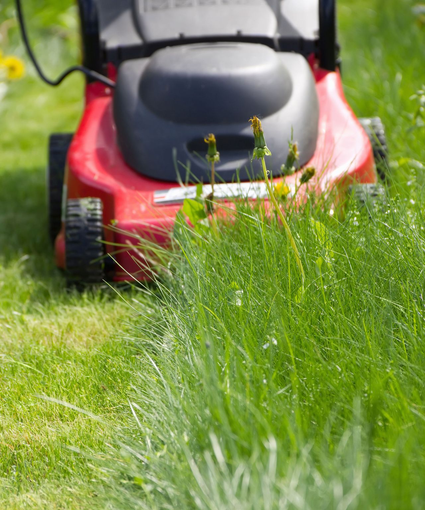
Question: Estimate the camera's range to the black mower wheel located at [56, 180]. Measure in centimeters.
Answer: 141.1

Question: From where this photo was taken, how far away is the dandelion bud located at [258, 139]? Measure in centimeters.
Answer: 94.7

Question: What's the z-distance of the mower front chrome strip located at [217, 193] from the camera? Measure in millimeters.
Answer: 1186

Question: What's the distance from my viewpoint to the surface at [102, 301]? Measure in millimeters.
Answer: 1212

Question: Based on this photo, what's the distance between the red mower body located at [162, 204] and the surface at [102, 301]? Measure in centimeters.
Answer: 13.7

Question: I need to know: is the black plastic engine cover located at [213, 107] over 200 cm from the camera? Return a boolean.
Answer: false

